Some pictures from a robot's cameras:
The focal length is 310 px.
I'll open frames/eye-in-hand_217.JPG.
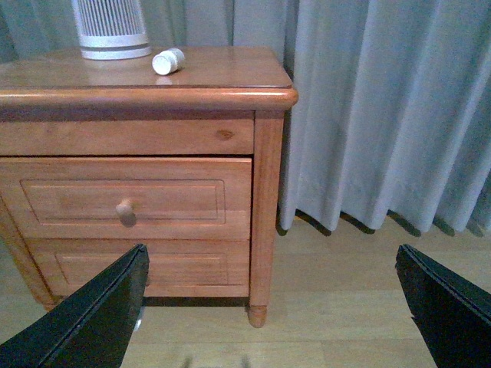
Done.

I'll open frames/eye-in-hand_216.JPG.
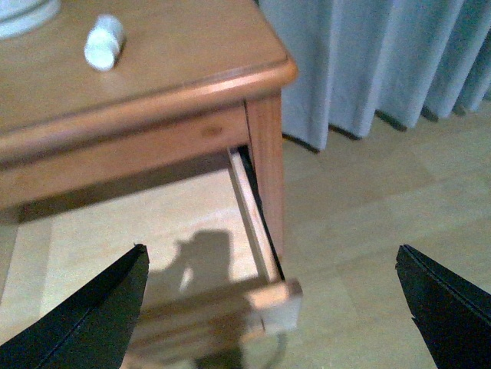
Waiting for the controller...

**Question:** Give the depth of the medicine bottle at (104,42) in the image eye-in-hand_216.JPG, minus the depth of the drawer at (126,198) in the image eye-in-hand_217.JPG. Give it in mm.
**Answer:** -161

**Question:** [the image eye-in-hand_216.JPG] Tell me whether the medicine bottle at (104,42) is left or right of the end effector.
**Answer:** left

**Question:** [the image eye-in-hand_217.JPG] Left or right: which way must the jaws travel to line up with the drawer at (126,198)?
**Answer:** left

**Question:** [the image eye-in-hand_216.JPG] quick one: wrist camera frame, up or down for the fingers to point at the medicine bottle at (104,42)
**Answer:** up

